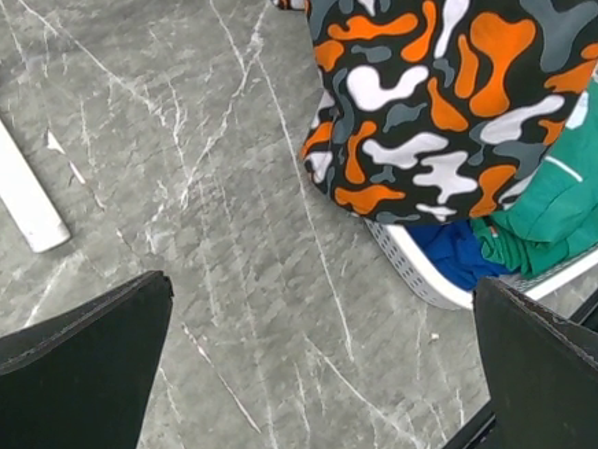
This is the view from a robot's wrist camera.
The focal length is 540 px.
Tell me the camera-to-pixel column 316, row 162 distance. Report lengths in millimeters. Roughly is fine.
It's roughly 480 millimetres from the lens.
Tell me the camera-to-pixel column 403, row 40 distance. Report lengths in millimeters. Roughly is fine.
It's roughly 372 millimetres from the lens.
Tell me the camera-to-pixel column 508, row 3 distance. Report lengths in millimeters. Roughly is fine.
It's roughly 311 millimetres from the lens.
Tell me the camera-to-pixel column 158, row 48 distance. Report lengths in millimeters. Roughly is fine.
It's roughly 558 millimetres from the lens.
